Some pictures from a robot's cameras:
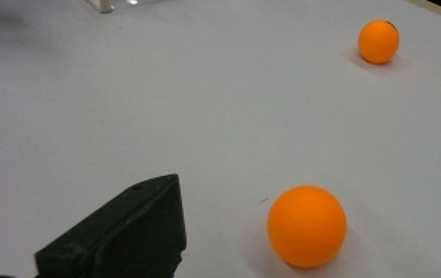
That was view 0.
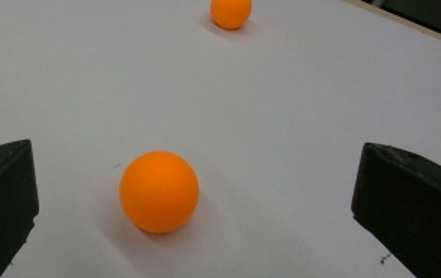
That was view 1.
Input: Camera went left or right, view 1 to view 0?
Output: left
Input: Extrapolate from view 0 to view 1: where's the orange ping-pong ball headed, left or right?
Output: left
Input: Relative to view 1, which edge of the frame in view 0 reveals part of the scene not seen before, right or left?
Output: left
